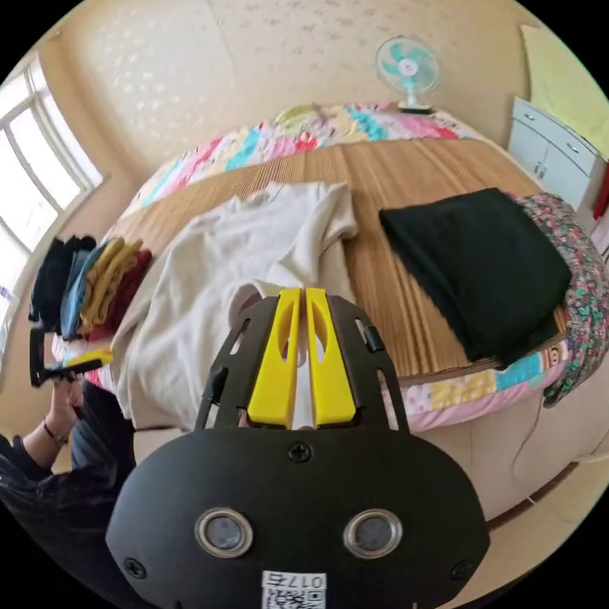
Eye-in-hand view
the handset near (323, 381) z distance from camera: not in the image
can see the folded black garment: yes
